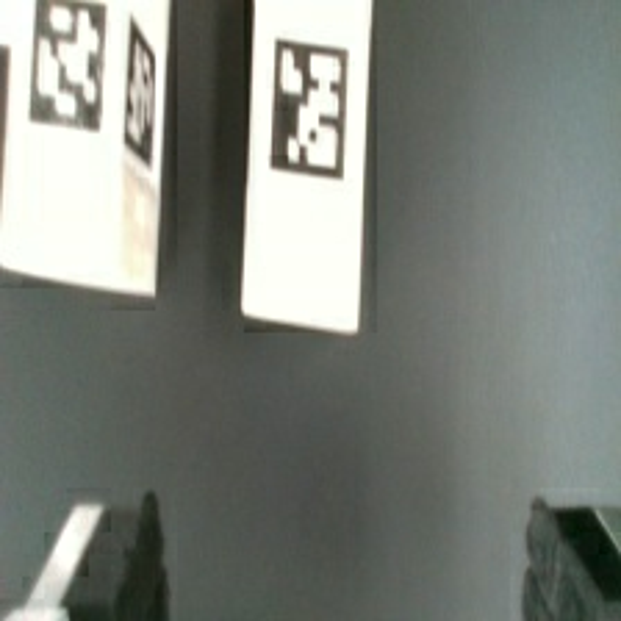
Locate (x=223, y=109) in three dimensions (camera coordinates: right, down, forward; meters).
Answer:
(-0.031, -0.037, 0.146)

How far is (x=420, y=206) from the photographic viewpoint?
0.476 ft

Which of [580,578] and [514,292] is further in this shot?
[514,292]

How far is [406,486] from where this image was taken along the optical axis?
5.61 inches

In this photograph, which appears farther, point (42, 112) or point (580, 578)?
point (42, 112)

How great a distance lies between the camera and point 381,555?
14.2 centimetres

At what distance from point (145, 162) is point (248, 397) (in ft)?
0.17

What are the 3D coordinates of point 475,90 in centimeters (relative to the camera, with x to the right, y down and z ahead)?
(5.3, -4.0, 14.6)

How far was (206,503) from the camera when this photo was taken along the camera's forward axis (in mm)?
142

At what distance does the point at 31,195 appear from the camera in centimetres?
11.5

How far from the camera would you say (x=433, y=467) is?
143 mm

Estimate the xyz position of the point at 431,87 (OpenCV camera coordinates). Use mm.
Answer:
(39, -41, 146)

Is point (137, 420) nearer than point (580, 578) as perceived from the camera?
No

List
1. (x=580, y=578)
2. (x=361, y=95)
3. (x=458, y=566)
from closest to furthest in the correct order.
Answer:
(x=580, y=578) < (x=361, y=95) < (x=458, y=566)

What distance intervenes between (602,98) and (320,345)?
105mm

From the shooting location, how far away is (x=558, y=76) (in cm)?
14.6

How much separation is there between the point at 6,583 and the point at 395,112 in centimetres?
15.4

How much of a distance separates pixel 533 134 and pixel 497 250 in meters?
0.03

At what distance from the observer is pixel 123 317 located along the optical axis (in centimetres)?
14.4

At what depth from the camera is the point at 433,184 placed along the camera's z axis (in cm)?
14.5

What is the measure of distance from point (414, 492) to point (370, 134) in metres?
0.07

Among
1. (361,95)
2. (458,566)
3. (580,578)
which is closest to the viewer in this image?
(580,578)

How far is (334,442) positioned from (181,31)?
92mm
